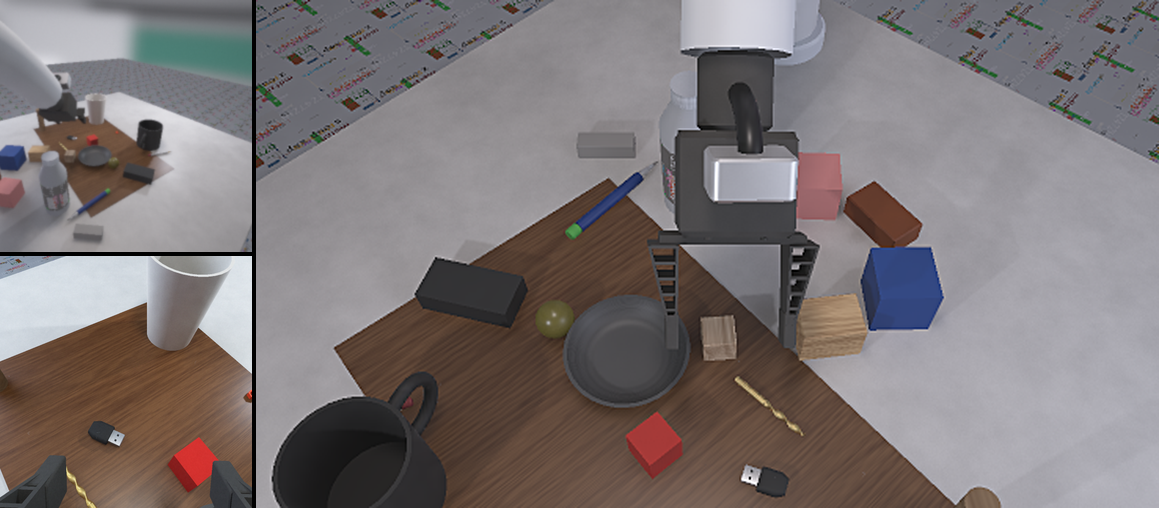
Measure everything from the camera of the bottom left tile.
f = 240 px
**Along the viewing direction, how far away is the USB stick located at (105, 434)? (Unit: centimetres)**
Estimated at 21.8 centimeters.

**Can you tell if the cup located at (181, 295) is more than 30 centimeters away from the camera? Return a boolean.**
False

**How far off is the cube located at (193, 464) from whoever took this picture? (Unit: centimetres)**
Depth: 18.6 centimeters.

